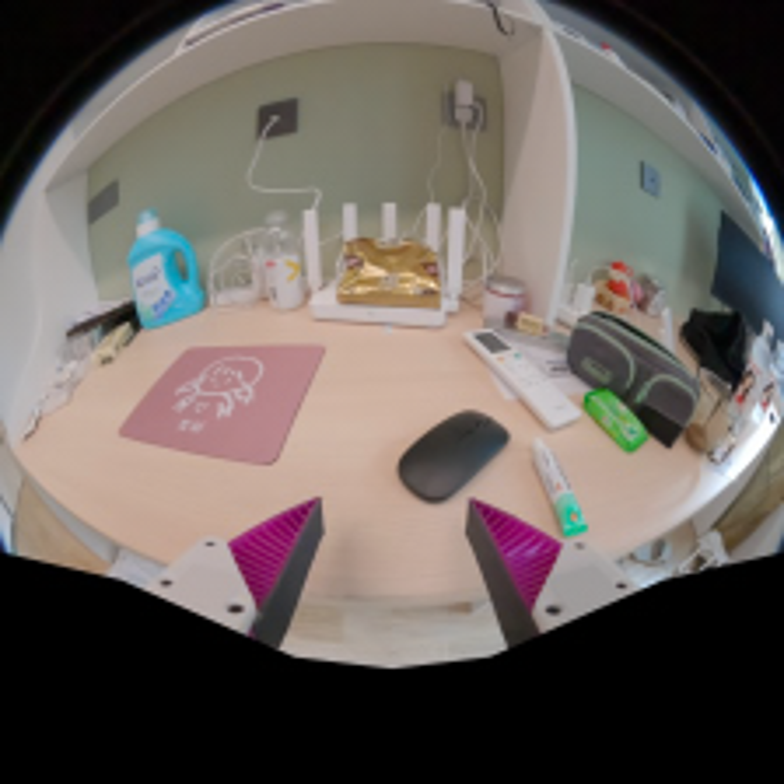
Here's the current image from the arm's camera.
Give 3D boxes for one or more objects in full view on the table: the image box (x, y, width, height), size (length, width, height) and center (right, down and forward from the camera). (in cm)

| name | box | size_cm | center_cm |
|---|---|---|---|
| white green tube | [532, 438, 56, 98] | [9.7, 2.5, 1.8] | [13.7, 8.2, 22.5] |
| black computer mouse | [399, 410, 109, 94] | [9.7, 5.2, 2.3] | [5.3, 5.4, 25.7] |

